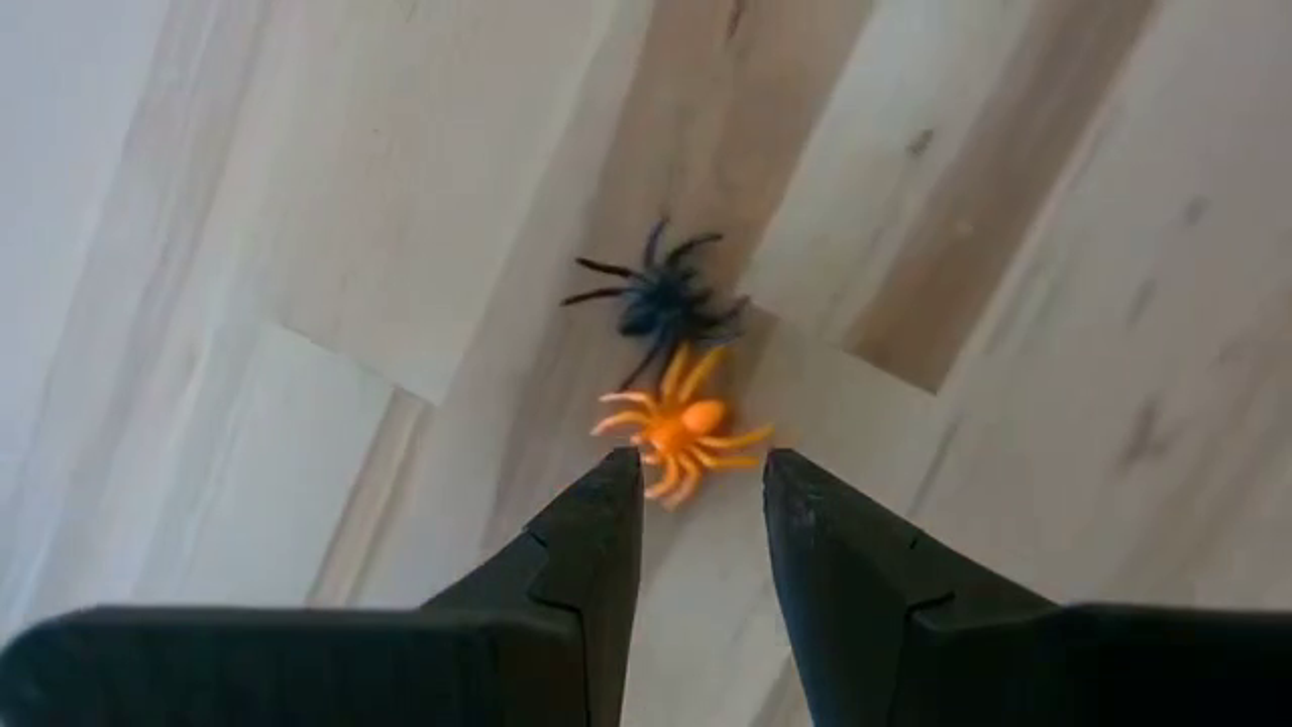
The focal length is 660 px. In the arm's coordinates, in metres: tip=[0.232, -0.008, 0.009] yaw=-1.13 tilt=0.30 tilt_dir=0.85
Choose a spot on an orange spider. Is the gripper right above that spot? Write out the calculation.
Orange spider: pixel (679, 421)
Spot straight below the gripper: (714, 457)
Gap right in the image ≈ -0.006 m
Gap up in the image ≈ 0.007 m
Image right, in the arm's axes = (cos(yaw), sin(yaw)) = (cos(-1.13), sin(-1.13)) = (0.427, -0.904)
Image up, in the arm's axes = (-sin(yaw), cos(yaw)) = (0.904, 0.427)
Move = gap right × image right + gap up × image up = -0.006 × (0.427, -0.904) + 0.007 × (0.904, 0.427) = (0.004, 0.008) m
New position = tip + move = (0.232, -0.008) + (0.004, 0.008) = (0.236, 0.000) m
Distance to move = √(0.004² + 0.008²) = 0.009 m
Lined up (within 0.02 m)? 0.009 < 0.02, so yes
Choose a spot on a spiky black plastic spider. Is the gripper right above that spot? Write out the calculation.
Spiky black plastic spider: pixel (667, 316)
Spot straight below the gripper: (714, 457)
Gap right in the image ≈ -0.009 m
Gap up in the image ≈ 0.028 m
Image right, in the arm's axes = (cos(yaw), sin(yaw)) = (cos(-1.13), sin(-1.13)) = (0.427, -0.904)
Image up, in the arm's axes = (-sin(yaw), cos(yaw)) = (0.904, 0.427)
Move = gap right × image right + gap up × image up = -0.009 × (0.427, -0.904) + 0.028 × (0.904, 0.427) = (0.021, 0.020) m
New position = tip + move = (0.232, -0.008) + (0.021, 0.020) = (0.253, 0.012) m
Distance to move = √(0.021² + 0.020²) = 0.029 m
Lined up (within 0.02 m)? 0.029 ≥ 0.02, so no
